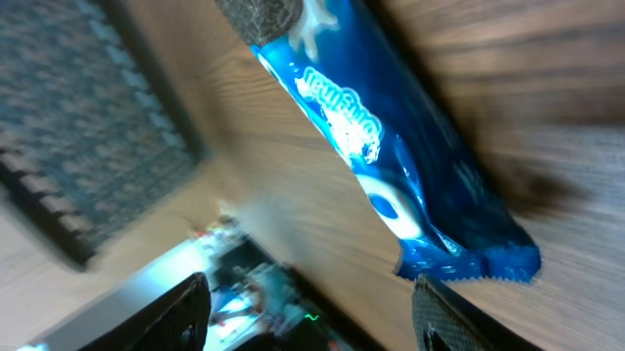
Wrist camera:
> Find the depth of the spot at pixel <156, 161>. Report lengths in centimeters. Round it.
52 cm.
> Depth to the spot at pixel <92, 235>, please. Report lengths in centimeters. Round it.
About 49 cm from the camera.
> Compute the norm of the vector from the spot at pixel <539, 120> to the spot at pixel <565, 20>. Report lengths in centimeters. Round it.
roughly 3 cm
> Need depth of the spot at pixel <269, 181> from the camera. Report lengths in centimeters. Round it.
Roughly 37 cm.
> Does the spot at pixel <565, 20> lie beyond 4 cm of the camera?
Yes.
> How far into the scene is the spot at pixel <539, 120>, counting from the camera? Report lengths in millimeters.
Roughly 91 mm from the viewpoint.
